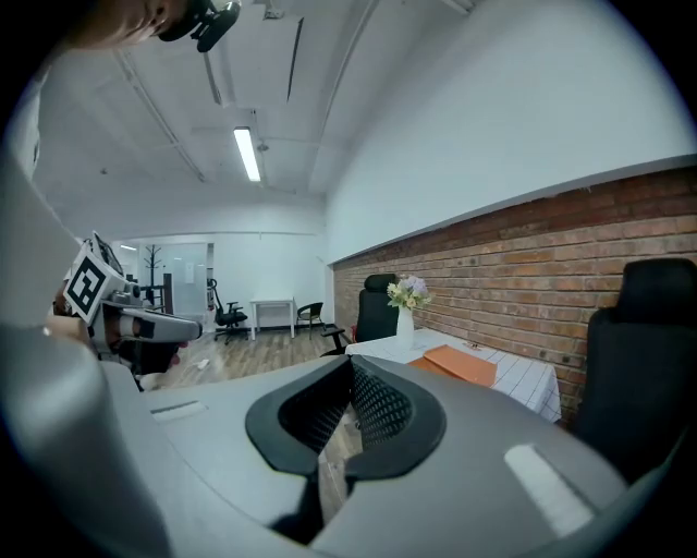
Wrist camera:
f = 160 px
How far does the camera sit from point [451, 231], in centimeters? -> 89.3cm
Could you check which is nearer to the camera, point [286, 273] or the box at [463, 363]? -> the box at [463, 363]
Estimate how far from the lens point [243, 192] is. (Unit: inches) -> 124.2in
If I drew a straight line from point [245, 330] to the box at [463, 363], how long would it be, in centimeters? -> 375.6cm
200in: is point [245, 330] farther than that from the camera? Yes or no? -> no
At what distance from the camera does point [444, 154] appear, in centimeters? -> 72.0cm
